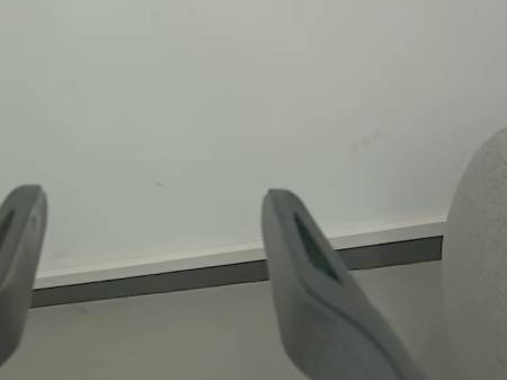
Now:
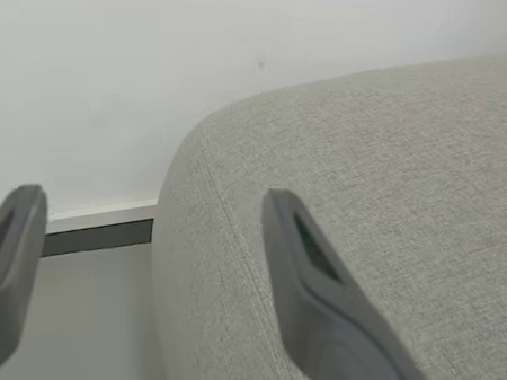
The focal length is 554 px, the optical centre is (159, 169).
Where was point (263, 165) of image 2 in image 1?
out of view
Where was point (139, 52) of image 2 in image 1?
[400, 75]
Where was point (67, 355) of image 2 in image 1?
hidden
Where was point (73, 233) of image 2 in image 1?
[332, 253]
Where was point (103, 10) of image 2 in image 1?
[364, 40]
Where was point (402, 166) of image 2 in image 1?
out of view
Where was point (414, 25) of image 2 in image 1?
out of view
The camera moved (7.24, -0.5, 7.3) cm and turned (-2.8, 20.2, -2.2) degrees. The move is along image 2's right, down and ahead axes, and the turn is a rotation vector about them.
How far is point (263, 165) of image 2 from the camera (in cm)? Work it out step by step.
Same point in image 1: out of view, so can't triangulate
Depth by eye: about 34.4 cm
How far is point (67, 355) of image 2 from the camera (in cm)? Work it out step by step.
Same point in image 1: hidden, so can't triangulate
Depth by eye: about 64.1 cm
